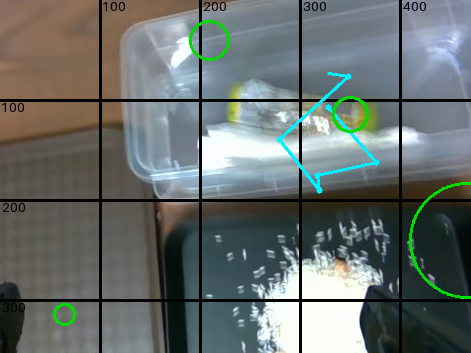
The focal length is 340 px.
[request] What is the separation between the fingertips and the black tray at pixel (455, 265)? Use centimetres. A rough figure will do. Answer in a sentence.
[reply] The fingertips are 31 centimeters from the black tray at pixel (455, 265).
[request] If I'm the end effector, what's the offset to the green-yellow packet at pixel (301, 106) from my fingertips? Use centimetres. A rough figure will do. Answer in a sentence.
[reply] The green-yellow packet at pixel (301, 106) is 10 centimeters to the right, 1 centimeter up and 25 centimeters forward.
